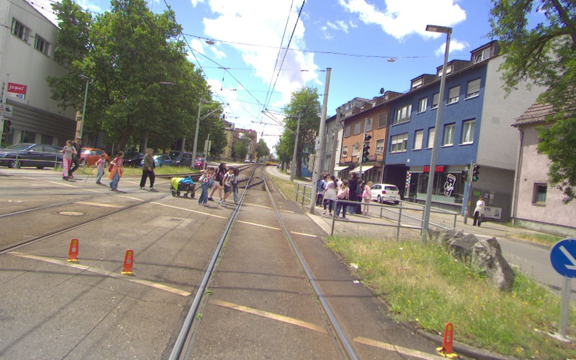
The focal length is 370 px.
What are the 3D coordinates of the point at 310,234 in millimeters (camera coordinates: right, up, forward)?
(581, -1342, 9379)

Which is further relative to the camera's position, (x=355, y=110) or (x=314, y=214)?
(x=355, y=110)

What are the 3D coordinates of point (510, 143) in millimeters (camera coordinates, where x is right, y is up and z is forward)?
(14985, 2334, 24111)

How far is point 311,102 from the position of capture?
59.7 m

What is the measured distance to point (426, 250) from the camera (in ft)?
25.2

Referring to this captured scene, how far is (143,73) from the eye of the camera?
38887 mm

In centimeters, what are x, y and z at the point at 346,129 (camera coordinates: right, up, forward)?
(842, 703, 5240)

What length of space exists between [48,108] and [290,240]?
39458 millimetres

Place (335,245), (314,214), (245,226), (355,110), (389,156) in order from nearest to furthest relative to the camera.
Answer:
(335,245) < (245,226) < (314,214) < (389,156) < (355,110)

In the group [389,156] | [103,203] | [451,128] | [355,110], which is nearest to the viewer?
[103,203]

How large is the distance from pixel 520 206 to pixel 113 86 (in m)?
38.4

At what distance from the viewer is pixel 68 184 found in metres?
14.3

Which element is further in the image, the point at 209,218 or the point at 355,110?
the point at 355,110

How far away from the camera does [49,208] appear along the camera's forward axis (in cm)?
898

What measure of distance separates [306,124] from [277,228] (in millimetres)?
50394

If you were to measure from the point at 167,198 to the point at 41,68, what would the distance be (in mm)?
29321

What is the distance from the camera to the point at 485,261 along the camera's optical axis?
223 inches

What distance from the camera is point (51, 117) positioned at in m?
38.4

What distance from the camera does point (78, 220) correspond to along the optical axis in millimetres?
7926

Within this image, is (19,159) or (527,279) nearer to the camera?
(527,279)

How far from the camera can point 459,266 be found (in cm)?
628

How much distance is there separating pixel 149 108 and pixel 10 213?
31688mm

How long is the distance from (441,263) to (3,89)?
121 feet
